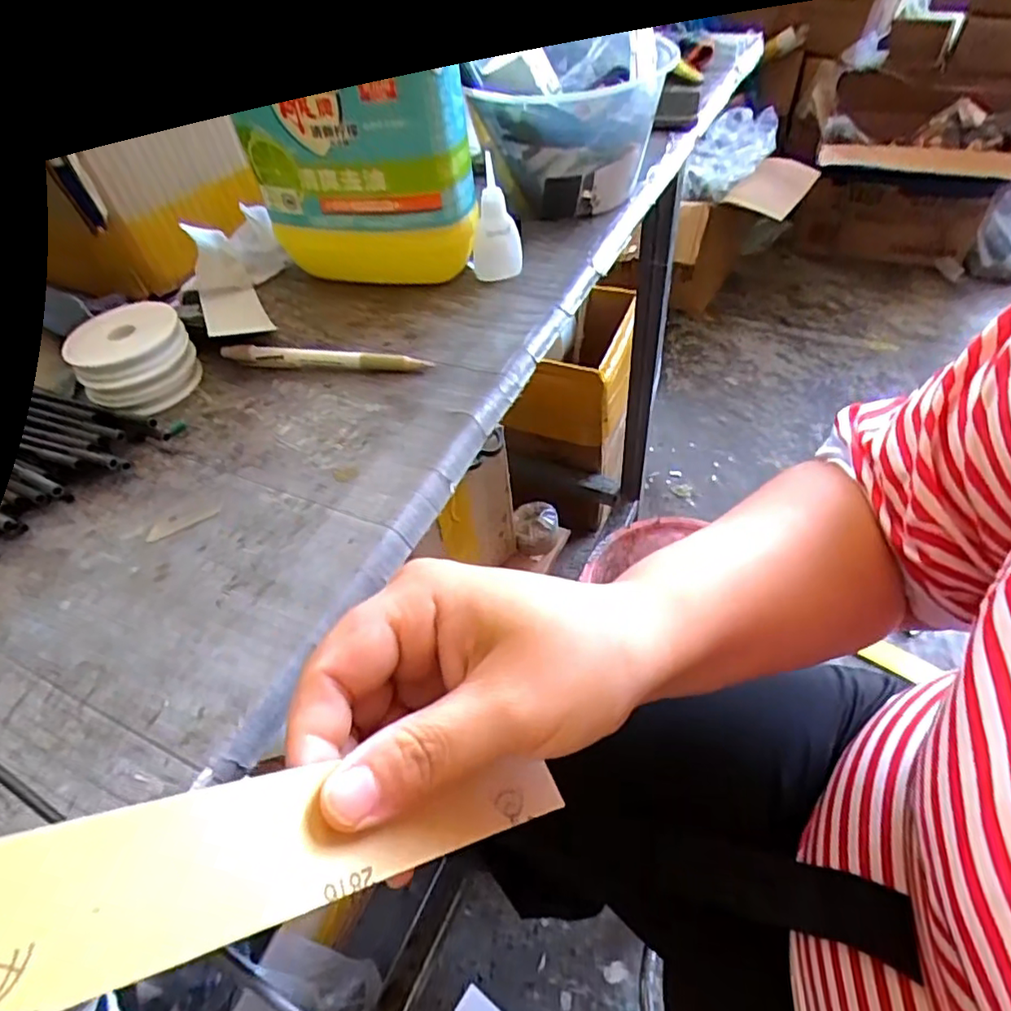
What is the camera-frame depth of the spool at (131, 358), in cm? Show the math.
Opposite edges: (83, 392), (186, 329)
Actual size parallel to the image plane: about 7.4 cm
Apparent size = sqrt((186 - 83)^2 + (392 - 329)^2) = 121 px
Focal length: about 610 px
Depth = focal length * actual size / apparent size = 610 * 7.4 / 121 = 37.3 cm
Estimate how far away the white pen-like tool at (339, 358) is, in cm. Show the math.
Opposite edges: (220, 354), (433, 367)
Actual size parallel to the image plane: about 13.3 cm
Apparent size = sqrt((433 - 220)^2 + (367 - 354)^2) = 213 px
Depth = focal length * actual size / apparent size = 610 * 13.3 / 213 = 38.1 cm
